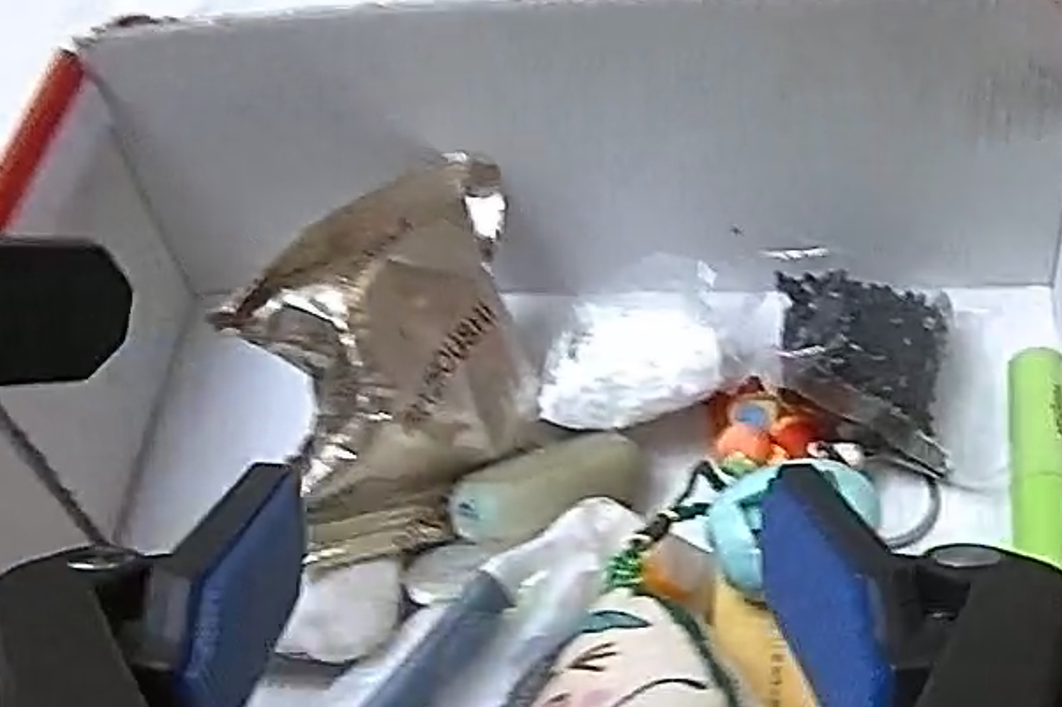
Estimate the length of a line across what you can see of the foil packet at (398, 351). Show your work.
True size: about 7.6 cm
Endpoints: (341, 206), (450, 484)
Apparent size = sqrt((450 - 341)^2 + (484 - 206)^2) = 299 px
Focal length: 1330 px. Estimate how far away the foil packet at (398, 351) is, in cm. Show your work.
Distance from the camera = focal length * true size / apparent size = 1330 * 7.6 / 299 = 33.8 cm
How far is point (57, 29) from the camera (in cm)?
55.5
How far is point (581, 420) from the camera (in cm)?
33.7
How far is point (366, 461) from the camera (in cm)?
30.9
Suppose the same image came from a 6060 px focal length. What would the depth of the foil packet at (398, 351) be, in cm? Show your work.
Distance from the camera = focal length * true size / apparent size = 6060 * 7.6 / 299 = 154.0 cm
